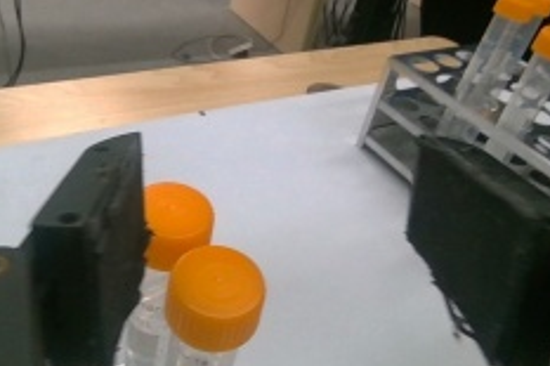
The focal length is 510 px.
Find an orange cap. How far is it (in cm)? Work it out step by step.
Pixel: (213, 303)
Edges: (202, 347), (226, 249)
Apparent span = √((226 − 202)² + (347 − 249)²) = 101 px
True span ≈ 2.1 cm
Distance from the camera = focal length × true span / apparent span = 510 × 2.1 / 101 = 10.6 cm
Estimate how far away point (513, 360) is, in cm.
8.0
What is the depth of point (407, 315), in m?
0.26
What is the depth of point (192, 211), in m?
0.12
